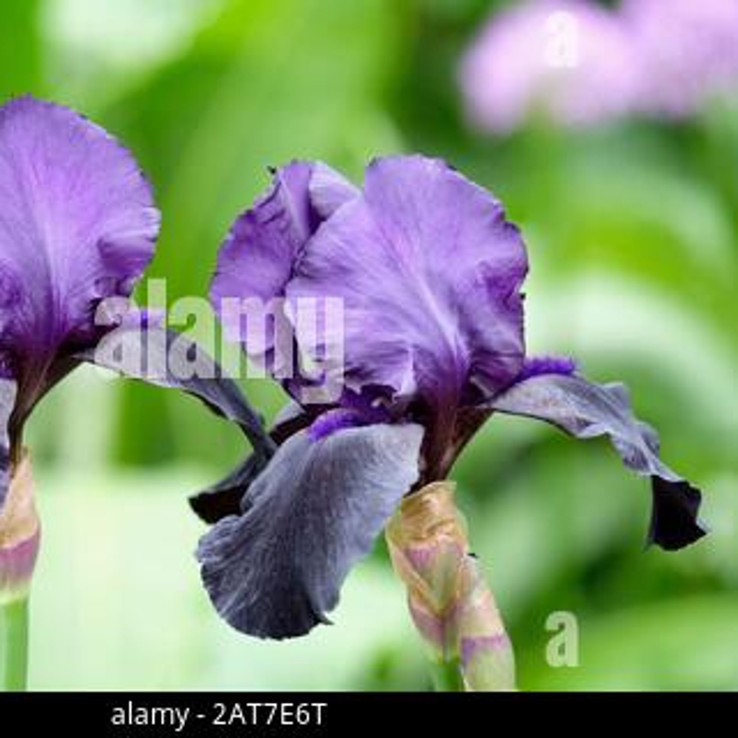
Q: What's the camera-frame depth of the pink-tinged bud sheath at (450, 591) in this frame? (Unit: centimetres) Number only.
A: 56.9
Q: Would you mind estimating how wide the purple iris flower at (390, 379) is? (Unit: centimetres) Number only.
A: 10.5
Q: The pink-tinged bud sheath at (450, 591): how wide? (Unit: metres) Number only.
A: 0.016
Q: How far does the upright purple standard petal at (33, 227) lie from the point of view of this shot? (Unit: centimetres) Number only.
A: 58.9
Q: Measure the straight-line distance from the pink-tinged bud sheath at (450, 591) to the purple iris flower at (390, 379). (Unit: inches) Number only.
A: 1.8
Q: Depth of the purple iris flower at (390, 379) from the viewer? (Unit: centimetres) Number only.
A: 57.2
